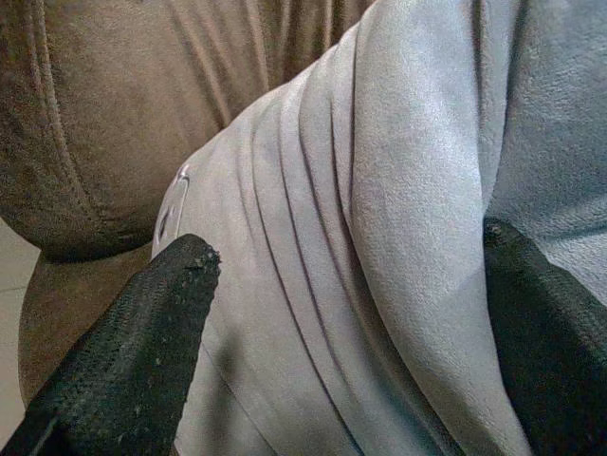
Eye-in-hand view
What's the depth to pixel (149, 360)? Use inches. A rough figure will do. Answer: 3
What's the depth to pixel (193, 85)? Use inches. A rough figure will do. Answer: 13
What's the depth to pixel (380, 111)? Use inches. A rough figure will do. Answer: 4
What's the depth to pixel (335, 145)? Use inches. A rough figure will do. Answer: 4
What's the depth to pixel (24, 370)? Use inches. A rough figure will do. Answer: 12
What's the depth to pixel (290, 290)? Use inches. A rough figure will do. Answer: 5
